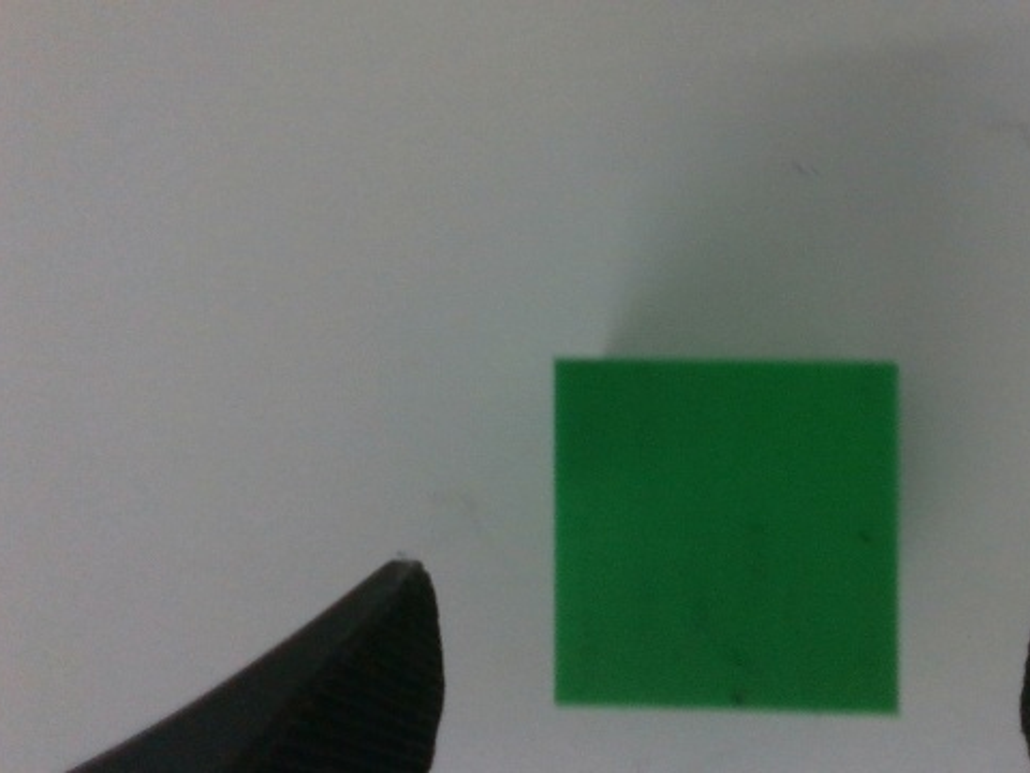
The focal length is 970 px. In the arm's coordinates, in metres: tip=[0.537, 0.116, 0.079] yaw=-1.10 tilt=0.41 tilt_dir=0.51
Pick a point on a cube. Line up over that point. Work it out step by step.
Cube: at (724, 533)
Where the gripper would land: (719, 631)
Error right in the picture ≈ 0.001 m
Error up in the picture ≈ 0.013 m
Picture right, in the arm's axes = (cos(yaw), sin(yaw)) = (cos(-1.10), sin(-1.10)) = (0.454, -0.891)
Picture up, in the arm's axes = (-sin(yaw), cos(yaw)) = (0.891, 0.454)
Move = error right * picture right + error up * picture up = 0.001 * (0.454, -0.891) + 0.013 * (0.891, 0.454) = (0.012, 0.005) m
Target = tip + move = (0.537, 0.116) + (0.012, 0.005) = (0.549, 0.121) m
Distance to move = sqrt(0.012^2 + 0.005^2) = 0.013 m
Lined up before the move (within 0.02 m)? 0.013 < 0.02, so yes
